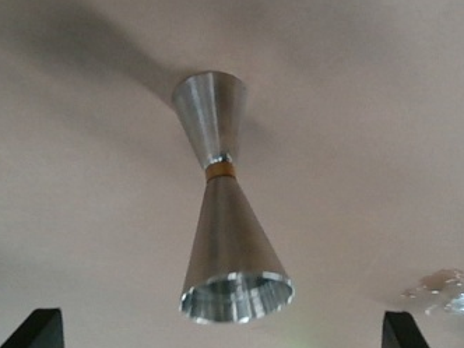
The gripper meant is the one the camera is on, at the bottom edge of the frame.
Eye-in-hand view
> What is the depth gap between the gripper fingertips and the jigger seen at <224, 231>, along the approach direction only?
Close to 6.0 centimeters.
